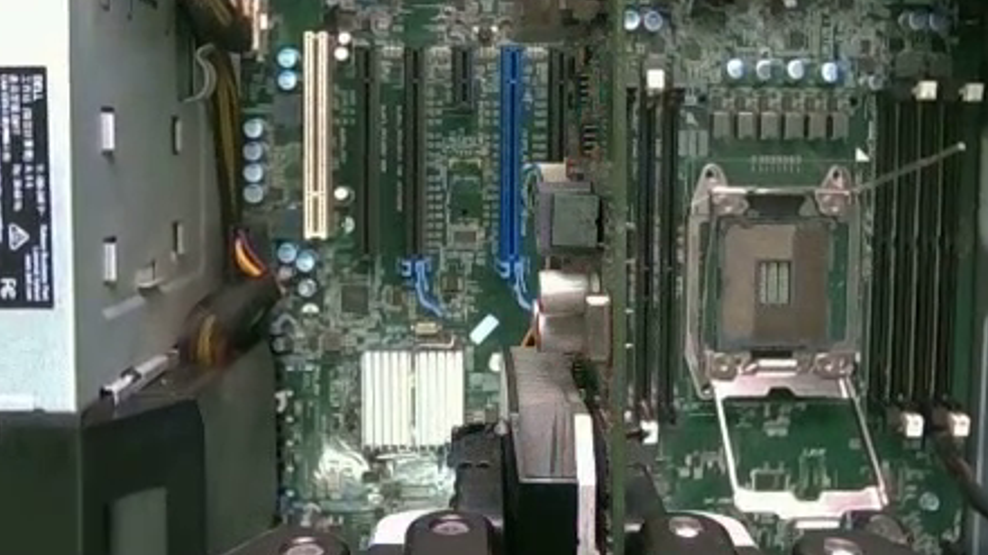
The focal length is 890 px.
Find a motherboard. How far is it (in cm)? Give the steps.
Pixel: (728, 147)
Endpoints: (250, 226), (966, 226)
Apparent span = 966 - 250 = 716 px
Real span ≈ 31.3 cm
Depth = focal length × real span / apparent span = 890 × 31.3 / 716 = 38.9 cm
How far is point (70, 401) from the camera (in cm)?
23.8
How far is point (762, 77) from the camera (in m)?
0.379
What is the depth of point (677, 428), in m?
0.388
